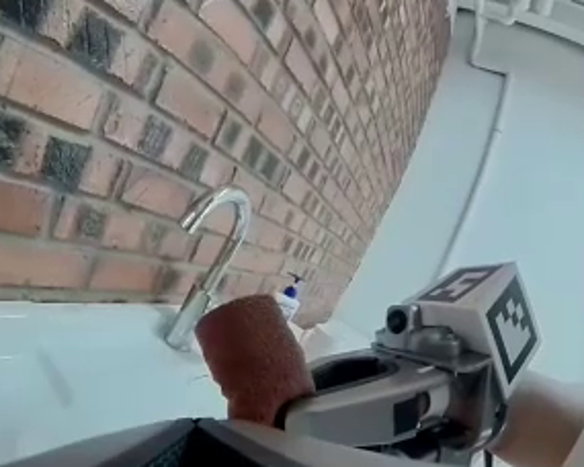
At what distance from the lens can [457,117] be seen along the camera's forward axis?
170.2 cm

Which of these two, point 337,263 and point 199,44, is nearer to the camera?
point 199,44

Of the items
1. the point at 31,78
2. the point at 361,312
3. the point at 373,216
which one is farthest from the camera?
the point at 361,312

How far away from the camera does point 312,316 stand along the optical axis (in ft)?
4.631

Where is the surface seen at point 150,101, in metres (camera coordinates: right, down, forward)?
(-0.151, -0.157, 0.319)

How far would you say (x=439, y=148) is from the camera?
1717 mm

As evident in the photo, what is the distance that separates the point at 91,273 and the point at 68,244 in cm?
5.7

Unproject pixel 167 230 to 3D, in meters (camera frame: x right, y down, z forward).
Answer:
(-0.178, -0.008, 0.422)

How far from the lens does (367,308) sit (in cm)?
170.7

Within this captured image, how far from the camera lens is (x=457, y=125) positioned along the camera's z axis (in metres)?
1.698

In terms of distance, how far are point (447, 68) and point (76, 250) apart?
2.084 m

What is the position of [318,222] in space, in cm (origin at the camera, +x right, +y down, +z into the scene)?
(7.8, -3.3, 94.2)

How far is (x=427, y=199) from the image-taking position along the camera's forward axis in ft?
5.606

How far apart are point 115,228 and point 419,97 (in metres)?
1.508

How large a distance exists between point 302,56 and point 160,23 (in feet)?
1.017

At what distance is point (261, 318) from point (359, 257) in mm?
1569

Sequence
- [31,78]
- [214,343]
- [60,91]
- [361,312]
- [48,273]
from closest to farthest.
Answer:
1. [214,343]
2. [31,78]
3. [60,91]
4. [48,273]
5. [361,312]

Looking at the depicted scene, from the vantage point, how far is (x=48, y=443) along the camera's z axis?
17.8 centimetres

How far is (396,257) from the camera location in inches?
67.35

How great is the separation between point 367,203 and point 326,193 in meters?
0.505

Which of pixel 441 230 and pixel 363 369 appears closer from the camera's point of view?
pixel 363 369

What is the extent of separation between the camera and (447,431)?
7.18 inches

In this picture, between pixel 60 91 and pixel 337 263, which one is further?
pixel 337 263
